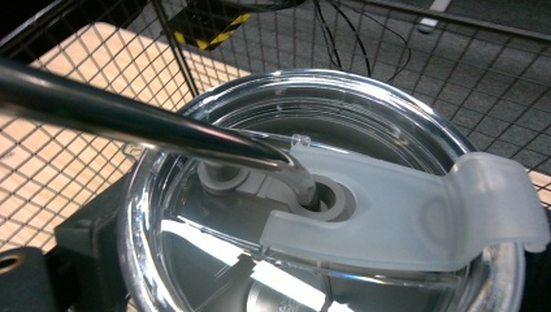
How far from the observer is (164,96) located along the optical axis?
13.46 inches

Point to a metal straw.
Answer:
[129,124]

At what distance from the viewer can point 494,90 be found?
1117 mm

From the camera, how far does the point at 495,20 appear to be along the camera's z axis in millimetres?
1322

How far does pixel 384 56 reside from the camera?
125.3 centimetres

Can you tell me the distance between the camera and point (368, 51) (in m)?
1.277

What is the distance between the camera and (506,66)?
1178 millimetres
